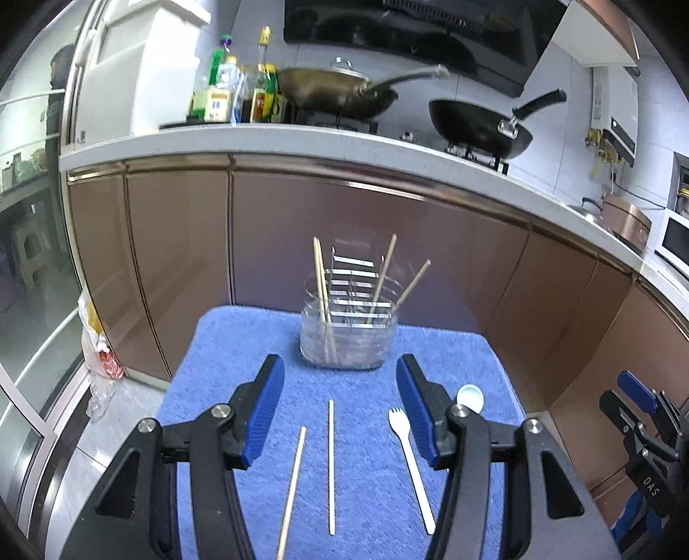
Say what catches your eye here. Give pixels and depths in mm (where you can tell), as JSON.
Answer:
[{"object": "clear utensil holder", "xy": [349, 332]}, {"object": "plastic bag", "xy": [99, 345]}, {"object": "white fork", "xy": [411, 465], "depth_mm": 274}, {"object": "glass door", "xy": [26, 259]}, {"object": "blue mat", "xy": [366, 496], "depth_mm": 237}]

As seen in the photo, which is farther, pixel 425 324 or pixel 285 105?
pixel 285 105

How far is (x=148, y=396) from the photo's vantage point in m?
0.69

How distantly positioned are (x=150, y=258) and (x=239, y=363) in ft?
1.04

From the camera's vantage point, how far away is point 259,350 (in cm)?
41.5

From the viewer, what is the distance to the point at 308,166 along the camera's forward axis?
37.3 cm

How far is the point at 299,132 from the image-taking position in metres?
0.34

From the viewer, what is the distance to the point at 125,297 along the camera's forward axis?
1.685 ft

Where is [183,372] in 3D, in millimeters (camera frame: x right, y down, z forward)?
(-242, 127, 340)

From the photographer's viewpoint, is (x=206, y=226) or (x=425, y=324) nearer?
(x=206, y=226)

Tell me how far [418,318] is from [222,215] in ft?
1.39

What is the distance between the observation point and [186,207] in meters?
0.40

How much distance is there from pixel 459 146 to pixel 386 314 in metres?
0.56

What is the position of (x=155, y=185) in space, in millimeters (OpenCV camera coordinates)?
(-351, -196, 379)

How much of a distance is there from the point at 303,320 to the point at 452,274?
11.30 inches

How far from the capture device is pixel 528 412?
0.76 m

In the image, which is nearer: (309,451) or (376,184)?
(309,451)

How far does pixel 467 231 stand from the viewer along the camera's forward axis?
16.56 inches
